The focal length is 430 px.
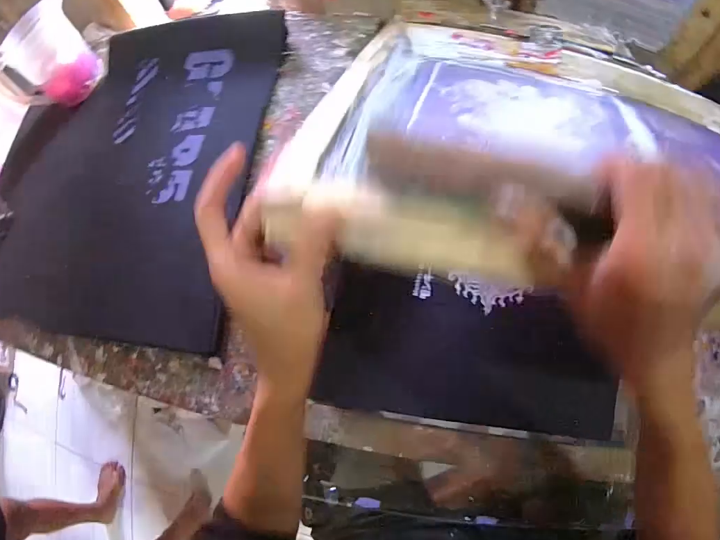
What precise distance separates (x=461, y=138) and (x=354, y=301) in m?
0.228

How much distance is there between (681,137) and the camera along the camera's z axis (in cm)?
41.9

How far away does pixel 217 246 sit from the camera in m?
0.267

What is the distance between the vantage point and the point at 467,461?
44.9 cm

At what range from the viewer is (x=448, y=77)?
47.2cm

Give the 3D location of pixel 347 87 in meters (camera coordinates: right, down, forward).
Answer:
(-0.015, -0.159, 0.349)

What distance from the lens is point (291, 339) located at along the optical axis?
0.268 meters

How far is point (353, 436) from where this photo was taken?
470 mm

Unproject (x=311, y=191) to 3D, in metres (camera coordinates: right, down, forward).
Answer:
(-0.029, -0.046, 0.246)

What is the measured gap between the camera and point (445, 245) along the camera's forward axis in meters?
0.238

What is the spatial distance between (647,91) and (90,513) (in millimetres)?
1718

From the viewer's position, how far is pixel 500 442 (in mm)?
450

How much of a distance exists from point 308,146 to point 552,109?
0.999ft

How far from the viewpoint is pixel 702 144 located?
1.363 ft

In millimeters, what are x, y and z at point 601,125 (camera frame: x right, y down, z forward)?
(264, -174, 410)
